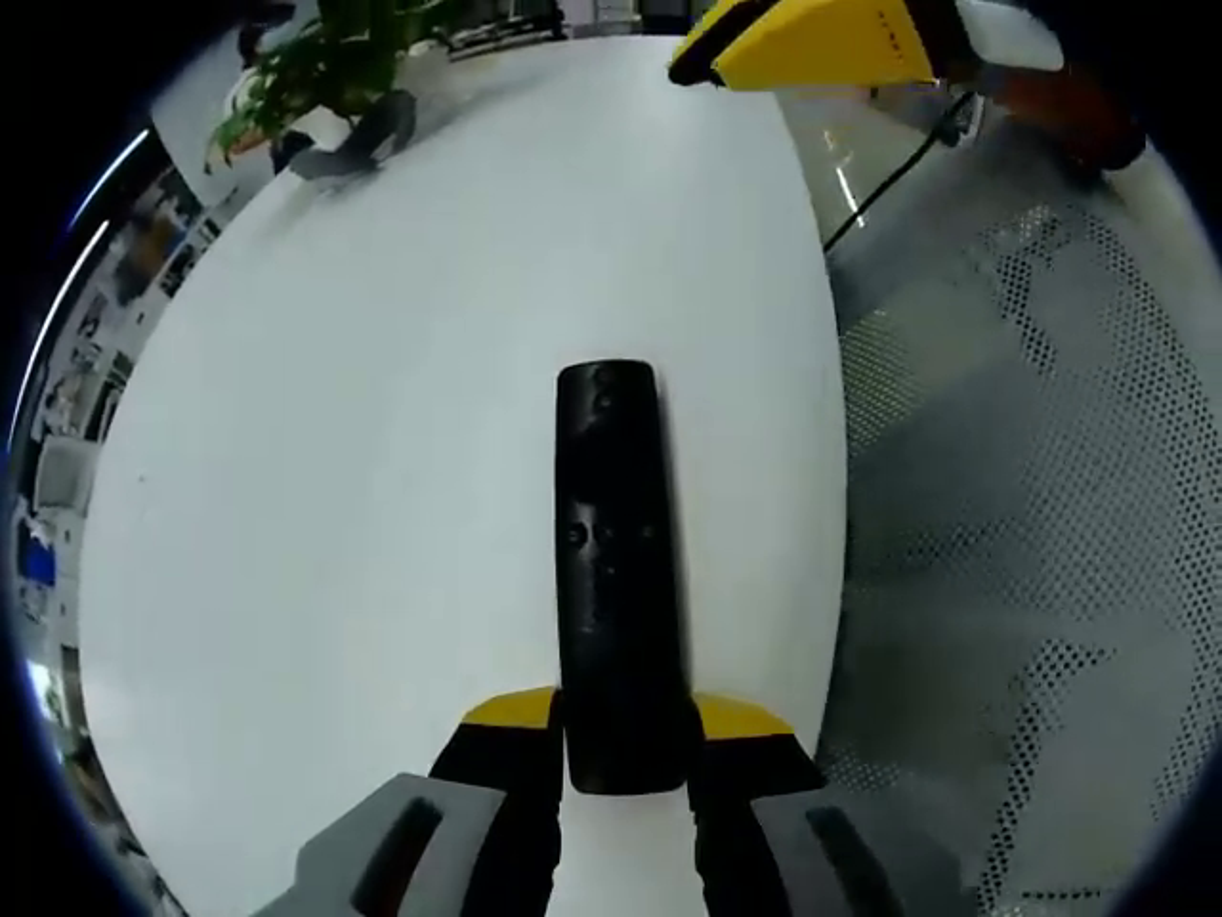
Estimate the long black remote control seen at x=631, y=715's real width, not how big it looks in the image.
About 0.034m.
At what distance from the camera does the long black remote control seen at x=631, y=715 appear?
About 0.101m.
